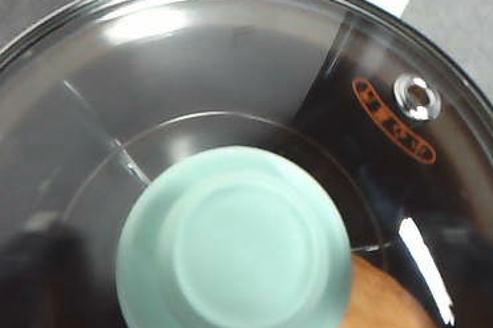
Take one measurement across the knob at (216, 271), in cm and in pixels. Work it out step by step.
Physical size ~ 4.8 cm
Edge pixels: (114, 271), (351, 271)
Size in pixels = 351 - 114 = 237 px
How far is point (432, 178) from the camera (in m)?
0.164
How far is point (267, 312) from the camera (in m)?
0.104
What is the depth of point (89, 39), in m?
0.163
